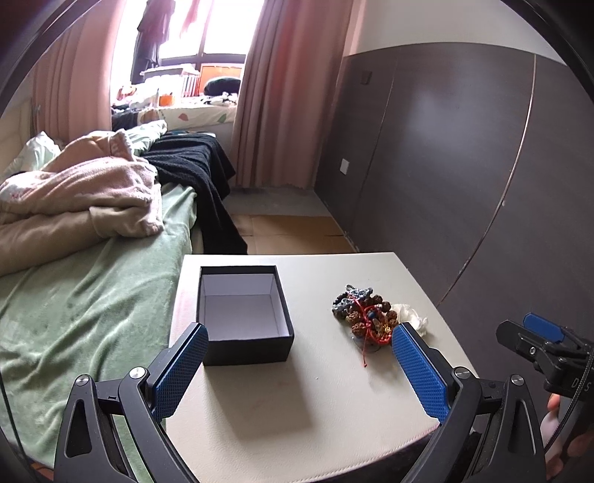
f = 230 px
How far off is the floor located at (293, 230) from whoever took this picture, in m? around 1.332 m
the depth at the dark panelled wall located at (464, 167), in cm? around 56.8 cm
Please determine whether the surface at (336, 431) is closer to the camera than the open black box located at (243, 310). yes
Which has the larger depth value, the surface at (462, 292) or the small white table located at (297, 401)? the surface at (462, 292)
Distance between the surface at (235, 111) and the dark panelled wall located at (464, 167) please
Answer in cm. around 133.5 cm
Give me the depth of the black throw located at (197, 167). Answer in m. around 0.670 m
